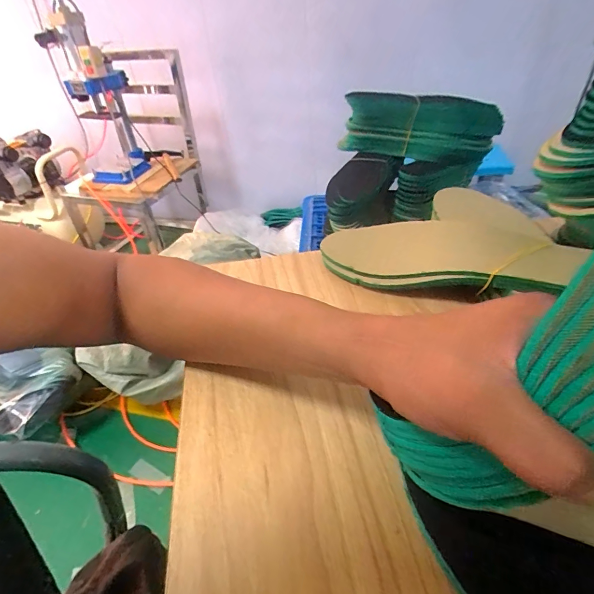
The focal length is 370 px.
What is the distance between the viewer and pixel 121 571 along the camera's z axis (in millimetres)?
345

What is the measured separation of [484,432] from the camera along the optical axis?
130 millimetres

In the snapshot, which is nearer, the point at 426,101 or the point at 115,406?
the point at 426,101

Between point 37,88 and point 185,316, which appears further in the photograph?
point 37,88

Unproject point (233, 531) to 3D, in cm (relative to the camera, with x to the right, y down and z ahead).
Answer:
(-3.6, 13.1, 20.6)

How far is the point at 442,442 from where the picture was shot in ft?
0.528

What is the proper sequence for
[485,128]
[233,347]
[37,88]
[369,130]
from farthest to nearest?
[37,88] → [369,130] → [485,128] → [233,347]

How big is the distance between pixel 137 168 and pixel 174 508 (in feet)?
4.652

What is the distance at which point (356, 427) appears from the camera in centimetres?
24.9

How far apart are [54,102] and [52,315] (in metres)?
1.807

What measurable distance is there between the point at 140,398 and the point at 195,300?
2.862 ft

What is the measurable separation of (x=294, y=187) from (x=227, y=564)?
156.7cm

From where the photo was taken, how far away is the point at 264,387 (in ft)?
0.920

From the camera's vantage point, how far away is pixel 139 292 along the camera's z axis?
282 mm

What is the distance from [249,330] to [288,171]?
1449mm

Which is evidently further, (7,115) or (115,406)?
(7,115)

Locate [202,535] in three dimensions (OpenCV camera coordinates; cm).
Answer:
(-5.2, 13.2, 20.6)

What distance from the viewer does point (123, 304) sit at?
0.281 metres

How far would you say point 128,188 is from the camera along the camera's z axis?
4.114 ft

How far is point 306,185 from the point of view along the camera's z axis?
1568mm

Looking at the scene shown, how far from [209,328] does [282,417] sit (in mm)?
80

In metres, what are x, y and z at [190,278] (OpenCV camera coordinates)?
(-0.078, -0.013, 0.273)

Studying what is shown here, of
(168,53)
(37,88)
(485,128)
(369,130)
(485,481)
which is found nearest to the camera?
(485,481)
